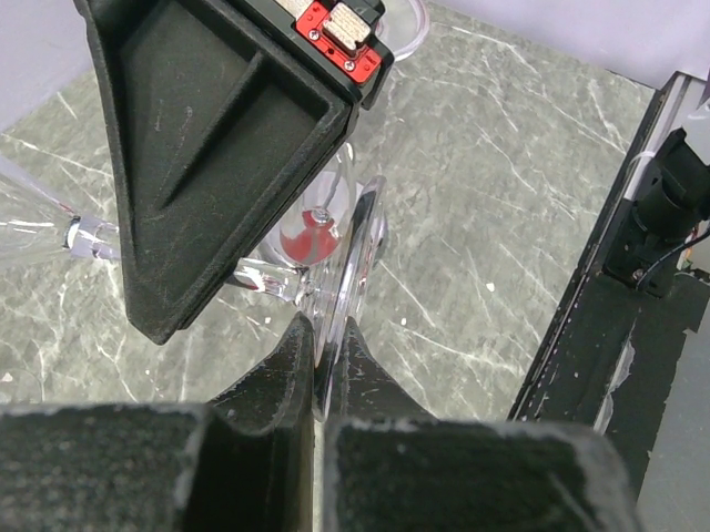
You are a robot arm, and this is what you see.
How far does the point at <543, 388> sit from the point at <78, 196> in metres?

0.567

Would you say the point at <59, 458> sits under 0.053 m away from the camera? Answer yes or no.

yes

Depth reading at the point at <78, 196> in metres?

0.569

